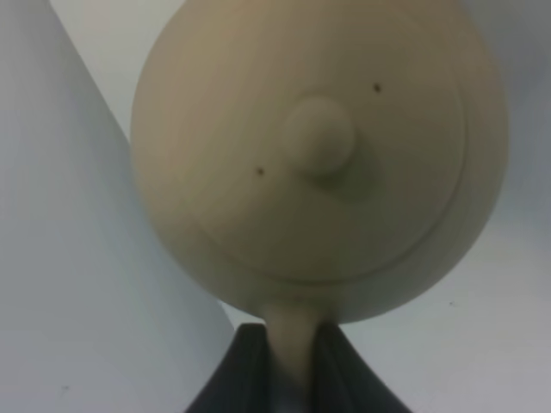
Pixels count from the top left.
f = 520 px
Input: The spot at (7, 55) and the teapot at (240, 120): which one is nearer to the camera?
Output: teapot at (240, 120)
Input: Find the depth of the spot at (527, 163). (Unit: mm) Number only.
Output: 196
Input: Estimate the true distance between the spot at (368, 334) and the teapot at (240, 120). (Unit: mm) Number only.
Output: 214
